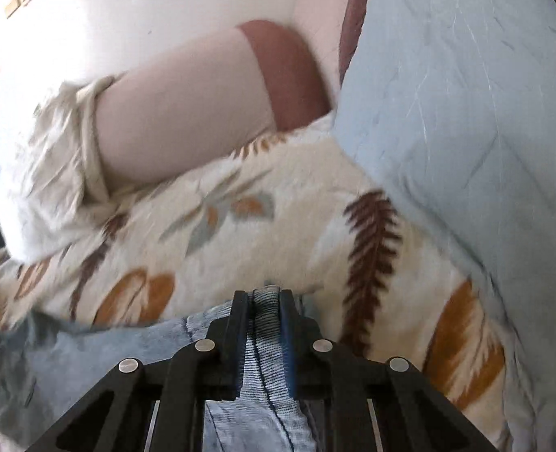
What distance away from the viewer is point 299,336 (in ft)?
0.267

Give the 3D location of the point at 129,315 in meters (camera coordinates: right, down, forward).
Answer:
(-0.176, 0.107, 0.247)

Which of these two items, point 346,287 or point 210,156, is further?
point 210,156

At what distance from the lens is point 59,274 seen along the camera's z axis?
0.323 m

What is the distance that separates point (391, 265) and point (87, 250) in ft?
1.501

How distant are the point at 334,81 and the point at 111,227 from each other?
18.87 inches

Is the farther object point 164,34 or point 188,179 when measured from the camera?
point 164,34

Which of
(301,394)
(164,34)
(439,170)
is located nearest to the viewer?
(301,394)

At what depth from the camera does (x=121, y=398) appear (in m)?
0.044

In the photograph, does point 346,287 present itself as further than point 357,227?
No

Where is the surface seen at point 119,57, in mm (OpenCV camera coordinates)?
(-415, -465, 456)

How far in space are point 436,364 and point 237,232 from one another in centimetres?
25.4

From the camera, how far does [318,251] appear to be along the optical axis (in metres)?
0.257

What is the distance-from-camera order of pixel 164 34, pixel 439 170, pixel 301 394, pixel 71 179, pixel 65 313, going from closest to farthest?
1. pixel 301 394
2. pixel 439 170
3. pixel 65 313
4. pixel 71 179
5. pixel 164 34

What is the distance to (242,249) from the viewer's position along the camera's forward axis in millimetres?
277

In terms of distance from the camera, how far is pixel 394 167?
0.266 m

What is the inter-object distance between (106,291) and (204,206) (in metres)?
0.189

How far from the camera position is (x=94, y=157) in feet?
1.197

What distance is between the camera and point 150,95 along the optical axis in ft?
1.193

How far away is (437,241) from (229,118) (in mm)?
364

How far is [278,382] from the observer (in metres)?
0.102

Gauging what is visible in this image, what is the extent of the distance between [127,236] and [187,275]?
155mm

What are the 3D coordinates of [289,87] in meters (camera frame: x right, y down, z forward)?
(0.024, -0.242, 0.389)
